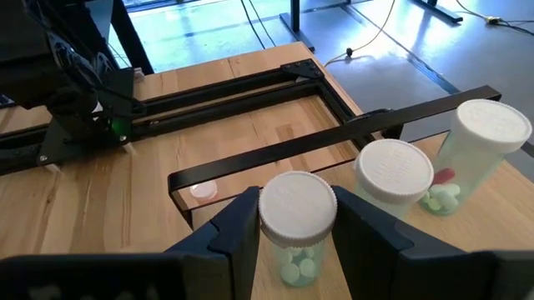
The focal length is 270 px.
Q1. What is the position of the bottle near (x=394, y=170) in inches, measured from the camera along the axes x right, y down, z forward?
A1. (1.7, 0.3, 3.8)

